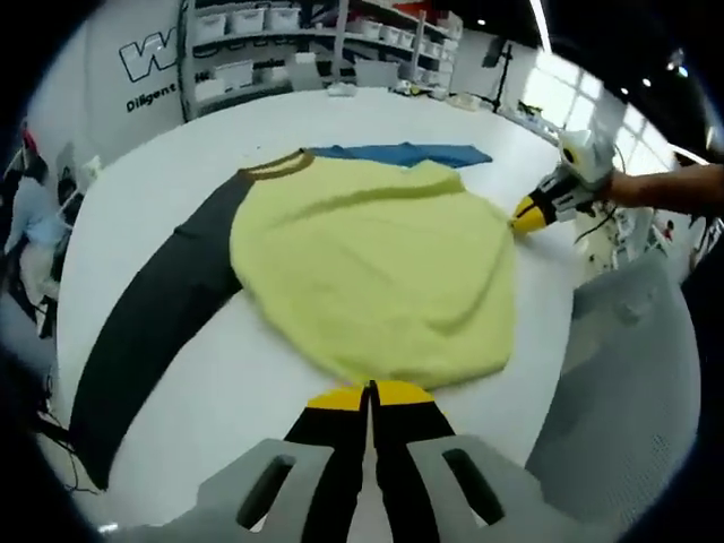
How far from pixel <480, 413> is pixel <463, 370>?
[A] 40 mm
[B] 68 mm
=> A
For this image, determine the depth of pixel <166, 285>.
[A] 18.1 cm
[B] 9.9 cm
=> A
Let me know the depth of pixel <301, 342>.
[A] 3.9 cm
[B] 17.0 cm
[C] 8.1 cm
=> B
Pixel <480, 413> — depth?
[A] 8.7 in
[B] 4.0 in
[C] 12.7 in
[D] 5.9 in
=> D
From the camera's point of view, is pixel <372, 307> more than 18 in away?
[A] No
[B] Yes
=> A
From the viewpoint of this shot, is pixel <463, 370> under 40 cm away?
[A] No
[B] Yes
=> B
